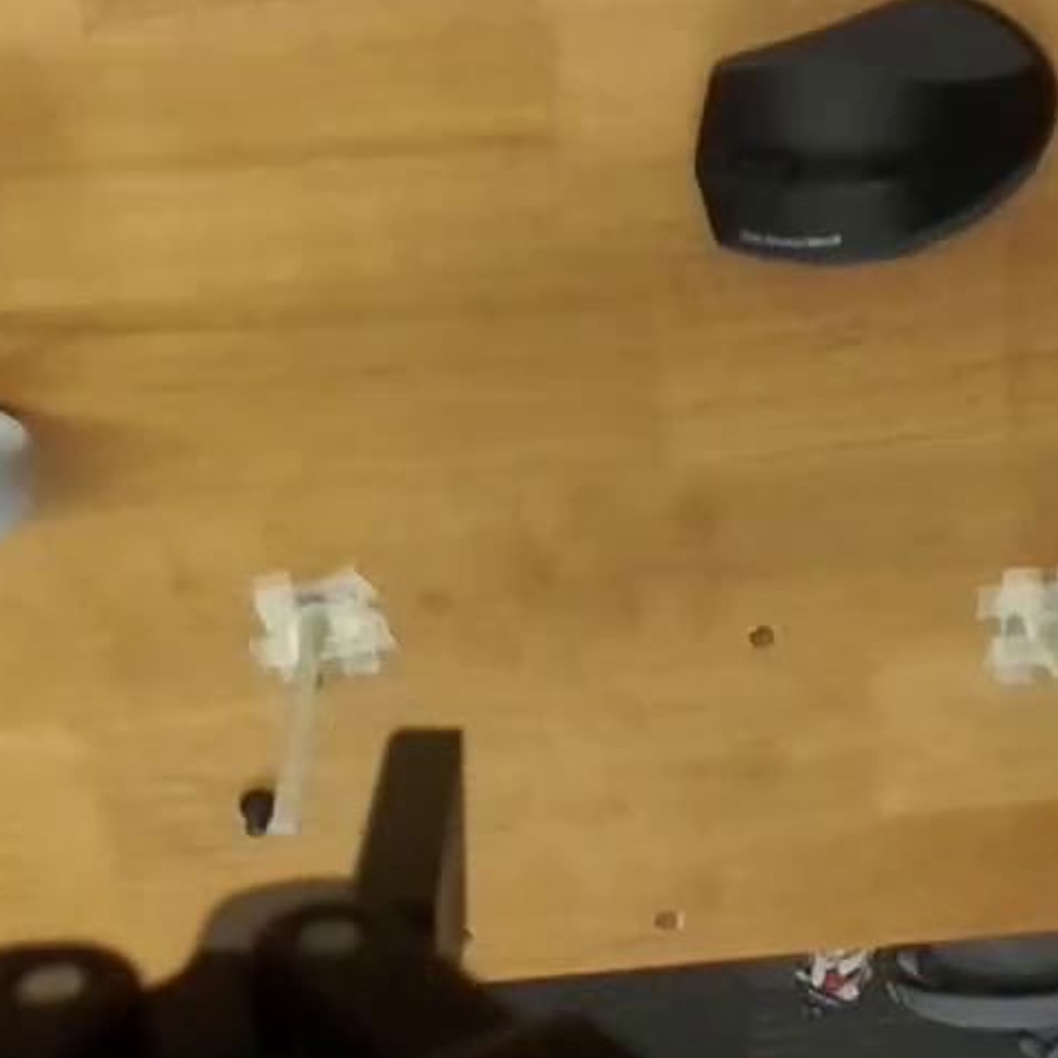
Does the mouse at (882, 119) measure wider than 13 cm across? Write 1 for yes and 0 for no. 0
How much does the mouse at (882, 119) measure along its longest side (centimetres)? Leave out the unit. 10.2
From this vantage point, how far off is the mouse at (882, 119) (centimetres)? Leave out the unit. 44.2
